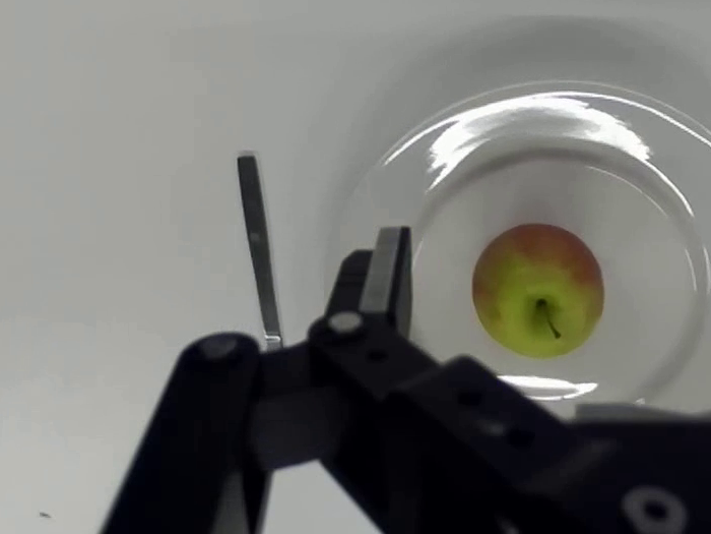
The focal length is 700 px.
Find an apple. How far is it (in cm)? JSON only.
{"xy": [537, 290], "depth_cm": 33.3}
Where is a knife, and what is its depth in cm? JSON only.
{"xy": [257, 240], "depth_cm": 40.6}
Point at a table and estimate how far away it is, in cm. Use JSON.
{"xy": [75, 209], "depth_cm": 40.8}
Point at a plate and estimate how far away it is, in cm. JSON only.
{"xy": [642, 280], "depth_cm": 39.8}
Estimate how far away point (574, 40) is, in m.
0.375
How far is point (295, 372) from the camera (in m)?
0.111
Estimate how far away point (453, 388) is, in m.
0.093
